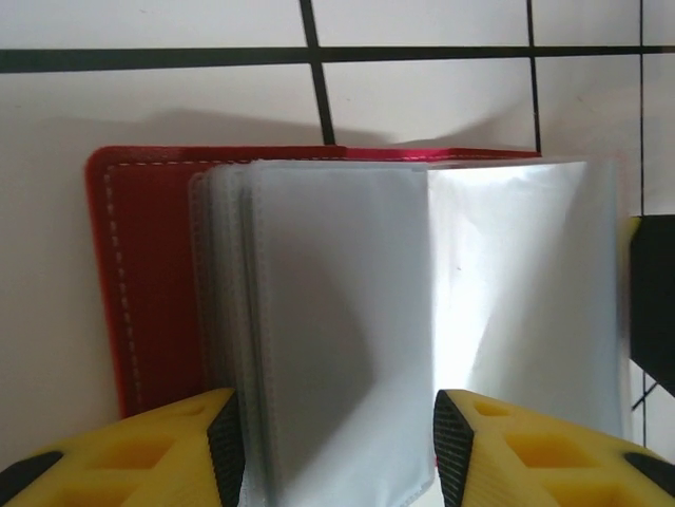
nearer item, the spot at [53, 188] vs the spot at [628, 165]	the spot at [53, 188]
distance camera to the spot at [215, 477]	7.3 cm
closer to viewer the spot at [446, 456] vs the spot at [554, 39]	the spot at [446, 456]
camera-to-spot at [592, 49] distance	18.4 cm
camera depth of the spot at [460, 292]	12.5 cm
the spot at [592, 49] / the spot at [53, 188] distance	21.4 cm
